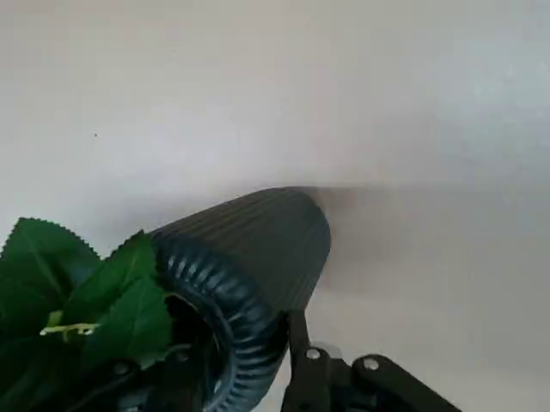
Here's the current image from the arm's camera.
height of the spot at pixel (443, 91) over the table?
0.0 inches
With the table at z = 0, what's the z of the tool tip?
6.7 inches
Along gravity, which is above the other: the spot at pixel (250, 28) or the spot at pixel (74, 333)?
the spot at pixel (74, 333)
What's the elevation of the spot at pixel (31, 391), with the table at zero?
9.6 inches
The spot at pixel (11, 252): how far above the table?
9.0 inches
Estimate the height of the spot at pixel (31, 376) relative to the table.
9.5 inches
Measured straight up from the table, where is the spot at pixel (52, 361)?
9.3 inches
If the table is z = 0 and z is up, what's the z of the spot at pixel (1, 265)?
9.1 inches
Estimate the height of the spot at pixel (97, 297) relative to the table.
8.7 inches
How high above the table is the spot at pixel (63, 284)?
8.7 inches
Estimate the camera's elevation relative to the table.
11.9 inches
